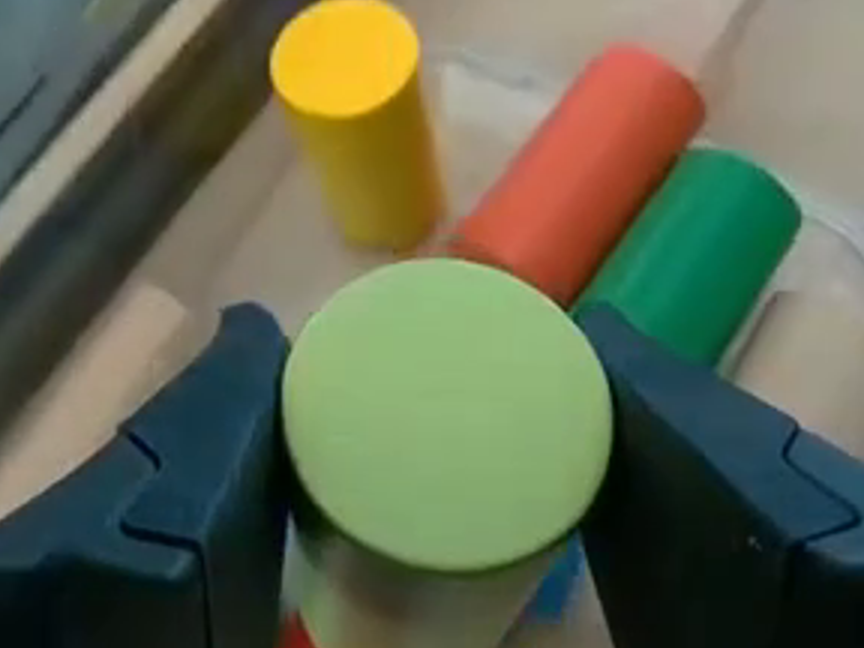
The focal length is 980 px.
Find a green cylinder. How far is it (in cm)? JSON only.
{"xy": [685, 274], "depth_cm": 19.2}
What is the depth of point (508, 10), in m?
0.27
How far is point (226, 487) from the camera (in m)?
0.07
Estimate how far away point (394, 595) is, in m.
0.09
